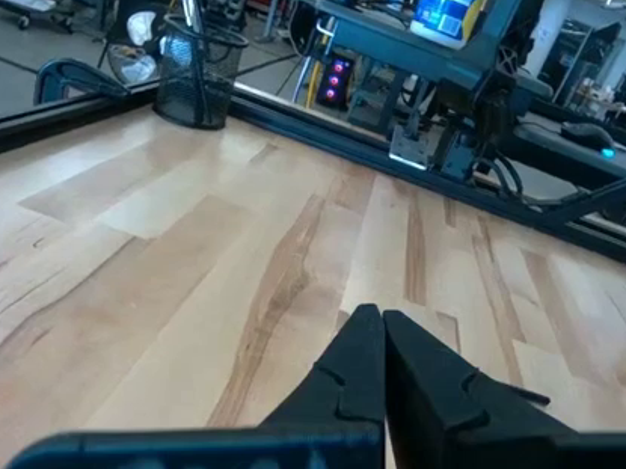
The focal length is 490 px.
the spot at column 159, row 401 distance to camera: 22.2 cm
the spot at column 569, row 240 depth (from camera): 60.0 cm
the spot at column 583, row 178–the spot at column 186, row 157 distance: 73.9 cm
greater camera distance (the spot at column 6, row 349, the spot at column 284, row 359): The spot at column 284, row 359
